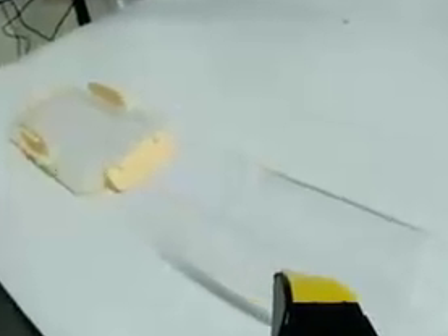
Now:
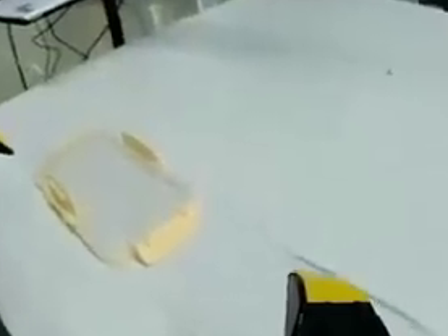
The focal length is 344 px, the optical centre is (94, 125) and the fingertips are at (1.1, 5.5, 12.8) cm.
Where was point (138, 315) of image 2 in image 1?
[115, 235]
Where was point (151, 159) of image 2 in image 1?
[119, 103]
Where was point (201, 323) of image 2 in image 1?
[178, 236]
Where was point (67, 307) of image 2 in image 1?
[44, 237]
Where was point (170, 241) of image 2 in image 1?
[142, 169]
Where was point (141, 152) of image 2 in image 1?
[109, 98]
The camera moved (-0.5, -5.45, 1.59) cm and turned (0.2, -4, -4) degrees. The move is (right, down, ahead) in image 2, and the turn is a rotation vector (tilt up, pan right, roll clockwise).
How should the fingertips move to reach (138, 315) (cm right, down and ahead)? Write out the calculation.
Match in image 1: (115, 235)
Lens distortion: too large to triangulate
Depth ≈ 21.7 cm
Right of the camera ≈ 3.1 cm
Down from the camera ≈ 13.6 cm
From the fingertips = (right, down, depth) - fingertips = (3.1, 13.6, 21.7) - (1.1, 5.5, 12.8) = (2.0, 8.1, 8.9) cm
Between the fingers? no
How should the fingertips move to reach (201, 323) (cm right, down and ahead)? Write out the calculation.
Match in image 1: (178, 236)
Lens distortion: too large to triangulate
Depth ≈ 19.8 cm
Right of the camera ≈ 7.3 cm
Down from the camera ≈ 13.6 cm
From the fingertips = (right, down, depth) - fingertips = (7.3, 13.6, 19.8) - (1.1, 5.5, 12.8) = (6.2, 8.1, 7.0) cm
Between the fingers? no
